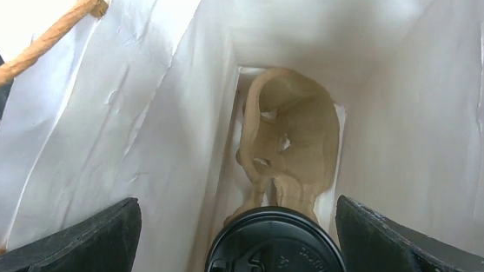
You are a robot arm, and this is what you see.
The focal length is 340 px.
Prompt: From the fingertips, how far forward (along the gripper axis) is the bag at (401,31), in millimetres? Return JSON.
Response: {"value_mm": 101}

Prompt: In this picture, the bag at (401,31) is left of the gripper or right? Return JSON.
Response: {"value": "right"}

